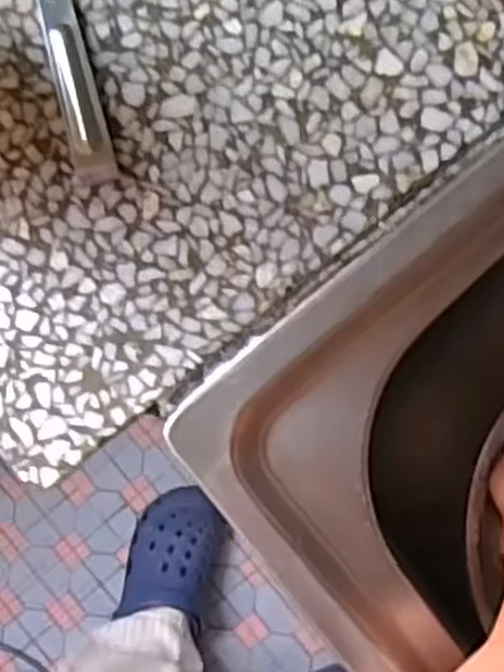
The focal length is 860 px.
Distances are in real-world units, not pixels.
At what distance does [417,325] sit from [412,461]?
19.2 centimetres

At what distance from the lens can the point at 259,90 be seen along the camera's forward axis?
14.55 inches

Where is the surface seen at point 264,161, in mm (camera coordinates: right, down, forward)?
(5, -75, 369)

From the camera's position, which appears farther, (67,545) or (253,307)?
(67,545)

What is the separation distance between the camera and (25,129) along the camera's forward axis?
36.9cm

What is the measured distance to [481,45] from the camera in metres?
0.370

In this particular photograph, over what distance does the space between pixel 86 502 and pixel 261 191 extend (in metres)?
0.870

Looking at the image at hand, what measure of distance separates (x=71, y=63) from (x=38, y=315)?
0.108 metres

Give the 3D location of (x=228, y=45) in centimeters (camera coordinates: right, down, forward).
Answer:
(-1.0, -12.4, 37.0)

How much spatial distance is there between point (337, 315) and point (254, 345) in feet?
0.120

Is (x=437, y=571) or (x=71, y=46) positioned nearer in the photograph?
(x=71, y=46)

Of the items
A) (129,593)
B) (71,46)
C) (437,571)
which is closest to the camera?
(71,46)

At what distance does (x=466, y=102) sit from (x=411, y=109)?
0.024 meters

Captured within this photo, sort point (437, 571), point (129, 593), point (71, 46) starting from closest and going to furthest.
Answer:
point (71, 46) < point (437, 571) < point (129, 593)

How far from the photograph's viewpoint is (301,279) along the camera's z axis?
1.204 ft

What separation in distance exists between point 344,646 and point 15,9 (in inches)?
11.98

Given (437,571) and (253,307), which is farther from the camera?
(437,571)

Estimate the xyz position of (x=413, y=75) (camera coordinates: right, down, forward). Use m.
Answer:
(0.068, -0.110, 0.369)

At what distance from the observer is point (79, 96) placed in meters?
0.366

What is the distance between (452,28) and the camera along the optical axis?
1.214 feet

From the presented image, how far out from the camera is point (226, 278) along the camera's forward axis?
1.206 ft

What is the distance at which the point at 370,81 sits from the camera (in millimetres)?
370

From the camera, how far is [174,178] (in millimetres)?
369
